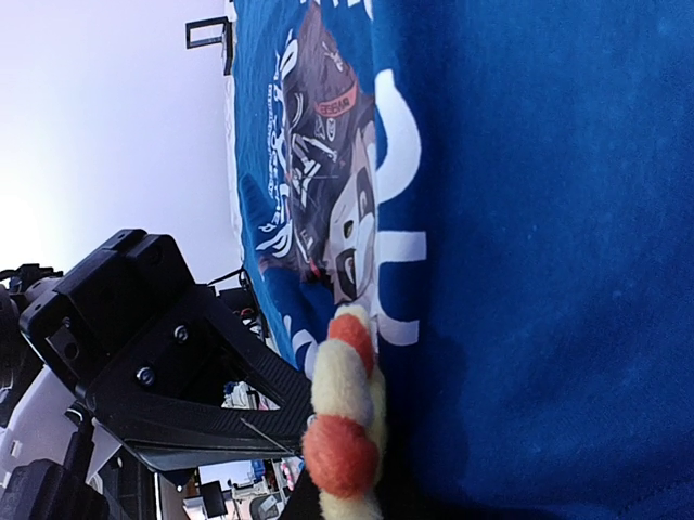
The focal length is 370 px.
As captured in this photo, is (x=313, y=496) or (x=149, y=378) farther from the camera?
(x=149, y=378)

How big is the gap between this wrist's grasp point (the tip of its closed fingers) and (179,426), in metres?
0.055

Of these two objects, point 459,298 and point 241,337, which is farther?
point 241,337

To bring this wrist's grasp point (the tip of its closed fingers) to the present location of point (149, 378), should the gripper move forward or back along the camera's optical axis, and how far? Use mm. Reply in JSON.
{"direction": "forward", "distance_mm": 22}

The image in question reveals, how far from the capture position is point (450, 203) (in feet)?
0.258

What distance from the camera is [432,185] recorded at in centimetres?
8.0

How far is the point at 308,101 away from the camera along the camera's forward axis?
0.190m

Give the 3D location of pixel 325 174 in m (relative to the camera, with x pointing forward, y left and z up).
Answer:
(0.173, 0.011, 0.040)

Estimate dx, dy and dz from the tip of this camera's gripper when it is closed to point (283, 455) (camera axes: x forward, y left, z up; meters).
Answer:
(0.012, 0.022, -0.010)

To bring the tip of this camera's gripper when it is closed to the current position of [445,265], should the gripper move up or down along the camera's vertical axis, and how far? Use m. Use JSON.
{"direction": "up", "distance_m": 0.051}

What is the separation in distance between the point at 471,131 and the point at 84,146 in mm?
827

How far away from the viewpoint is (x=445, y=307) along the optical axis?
8.0cm

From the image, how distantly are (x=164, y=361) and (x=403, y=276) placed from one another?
3.73 inches

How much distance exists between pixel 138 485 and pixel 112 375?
525.1 cm

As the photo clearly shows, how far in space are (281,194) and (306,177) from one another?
71 mm

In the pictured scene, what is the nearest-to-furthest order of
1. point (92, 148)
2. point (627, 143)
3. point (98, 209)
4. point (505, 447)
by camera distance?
point (627, 143), point (505, 447), point (92, 148), point (98, 209)

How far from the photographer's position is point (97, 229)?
69.3 cm

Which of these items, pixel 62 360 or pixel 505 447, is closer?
pixel 505 447

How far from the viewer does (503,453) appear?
0.219 ft

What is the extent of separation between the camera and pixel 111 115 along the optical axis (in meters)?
0.622

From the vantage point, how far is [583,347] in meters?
0.055

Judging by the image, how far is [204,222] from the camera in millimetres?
798

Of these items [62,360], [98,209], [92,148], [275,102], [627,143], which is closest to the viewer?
[627,143]

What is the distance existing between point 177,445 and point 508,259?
114 millimetres

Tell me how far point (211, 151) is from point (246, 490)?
10.766ft

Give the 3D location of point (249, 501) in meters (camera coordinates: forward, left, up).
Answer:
(2.818, 0.904, -2.226)

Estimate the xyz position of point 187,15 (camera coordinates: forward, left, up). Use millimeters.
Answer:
(605, 336, 507)
